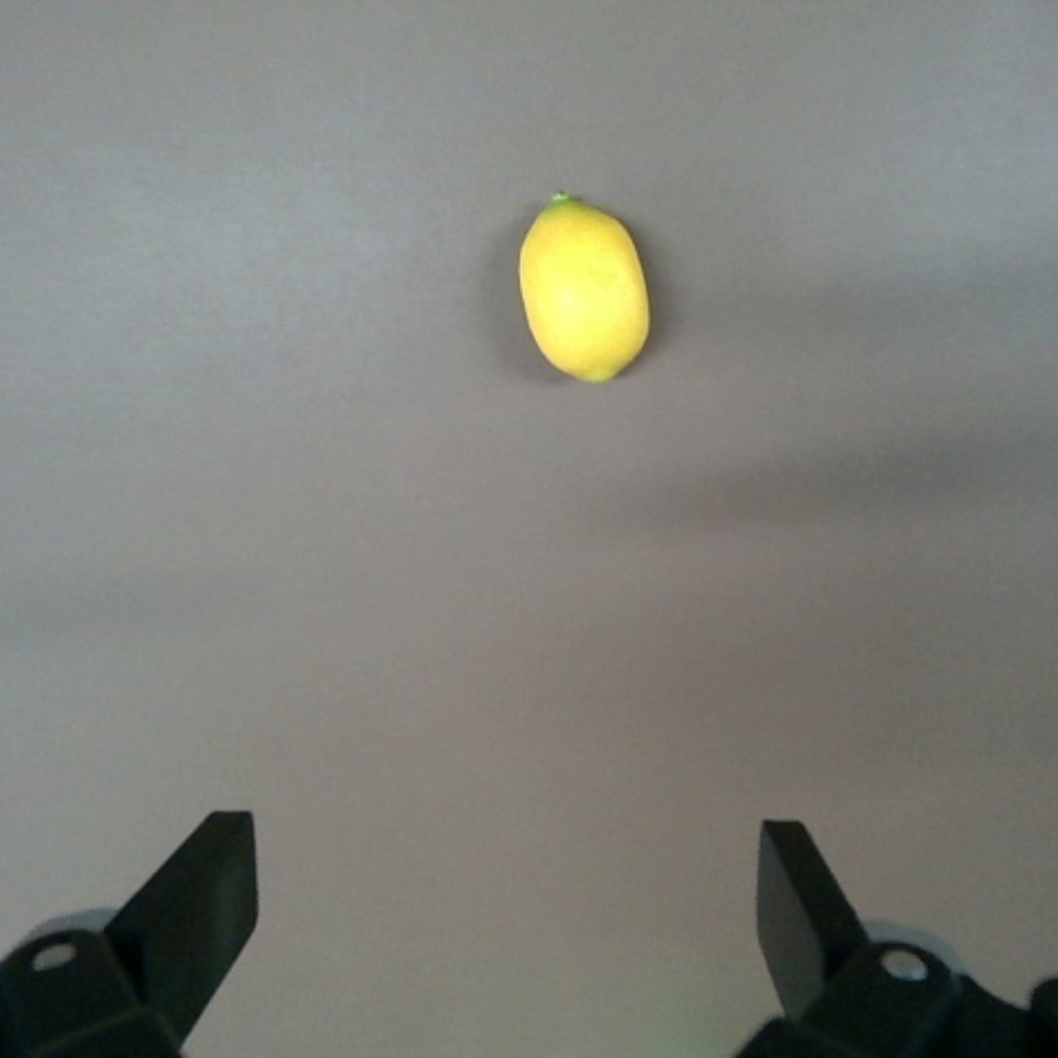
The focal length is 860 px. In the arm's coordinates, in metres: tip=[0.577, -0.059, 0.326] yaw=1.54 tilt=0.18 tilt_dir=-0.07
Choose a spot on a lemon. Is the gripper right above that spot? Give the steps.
Lemon: at (583, 274)
Spot straight below the gripper: (547, 492)
Offset right in the image: about 0.019 m
Offset up in the image: about 0.118 m
Image right, in the arm's axes = (cos(yaw), sin(yaw)) = (cos(1.54), sin(1.54)) = (0.031, 1.000)
Image up, in the arm's axes = (-sin(yaw), cos(yaw)) = (-1.000, 0.031)
Move = offset right * image right + offset up * image up = 0.019 * (0.031, 1.000) + 0.118 * (-1.000, 0.031) = (-0.117, 0.023) m
Goal = tip + move = (0.577, -0.059) + (-0.117, 0.023) = (0.460, -0.036) m
Distance to move = sqrt((-0.117)^2 + 0.023^2) = 0.119 m
Lined up (within 0.02 m)? 0.119 >= 0.02, so no
